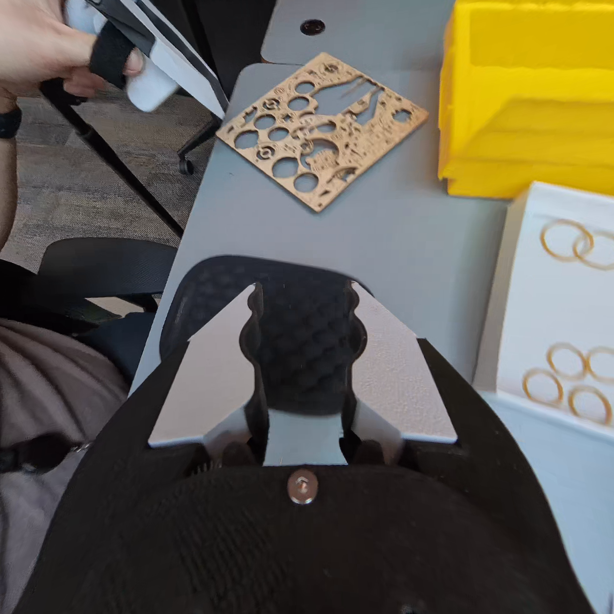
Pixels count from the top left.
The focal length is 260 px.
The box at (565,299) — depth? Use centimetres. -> Around 22.1 centimetres.
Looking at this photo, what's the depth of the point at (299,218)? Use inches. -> Around 10.3 inches.
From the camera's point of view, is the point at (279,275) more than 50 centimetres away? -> No.
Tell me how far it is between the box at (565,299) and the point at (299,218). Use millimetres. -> Around 248 millimetres.
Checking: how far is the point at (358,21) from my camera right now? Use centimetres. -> Around 35.4 centimetres.
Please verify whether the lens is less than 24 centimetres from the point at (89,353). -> No.
